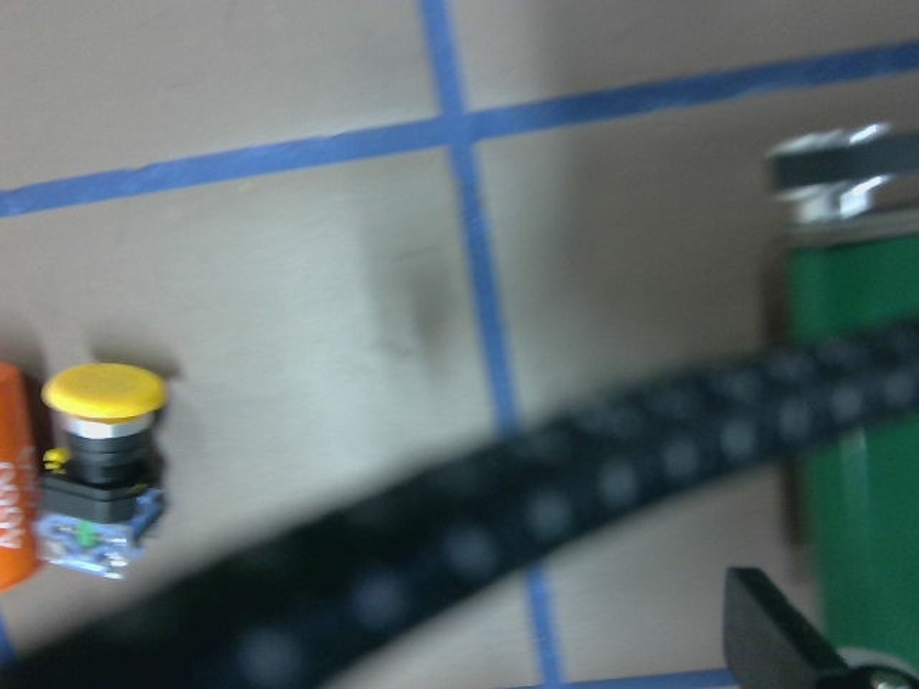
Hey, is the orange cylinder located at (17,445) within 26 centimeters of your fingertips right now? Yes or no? yes
